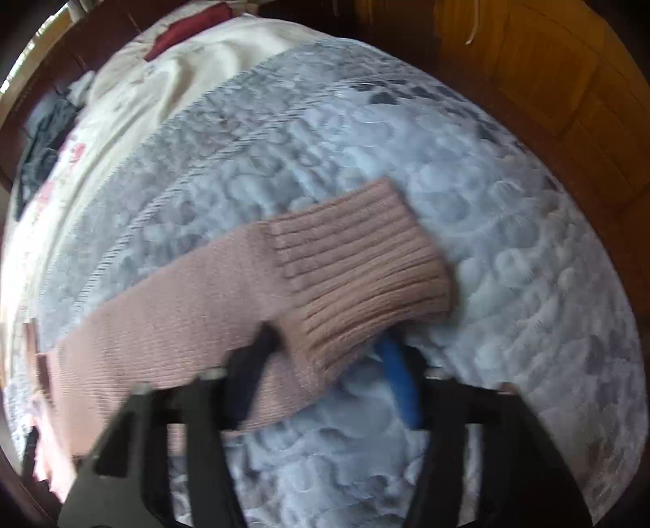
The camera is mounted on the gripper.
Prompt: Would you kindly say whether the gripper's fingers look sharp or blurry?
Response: The gripper's fingers look rather blurry.

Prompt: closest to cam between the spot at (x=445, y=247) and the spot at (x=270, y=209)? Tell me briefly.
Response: It looks like the spot at (x=445, y=247) is nearer.

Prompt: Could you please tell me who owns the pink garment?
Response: I'm afraid the photo can't show who owns it.

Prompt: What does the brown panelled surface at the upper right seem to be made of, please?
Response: It seems to be made of wood.

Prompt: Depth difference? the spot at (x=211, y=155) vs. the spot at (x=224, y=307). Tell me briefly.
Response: Just about 0.040 metres.

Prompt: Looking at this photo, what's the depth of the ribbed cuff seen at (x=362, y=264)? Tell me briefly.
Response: Somewhere near 0.107 metres.

